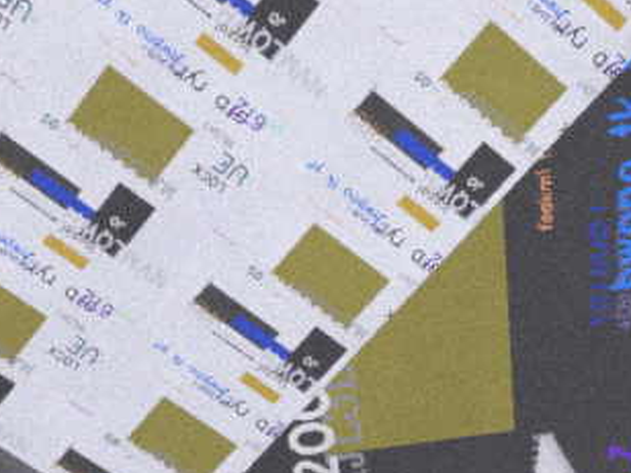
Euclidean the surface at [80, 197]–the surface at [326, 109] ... 7.4 cm
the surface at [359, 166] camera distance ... 23.6 cm
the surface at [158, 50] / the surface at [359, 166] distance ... 6.4 cm
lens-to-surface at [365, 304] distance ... 25.1 cm
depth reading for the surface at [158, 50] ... 22.0 cm
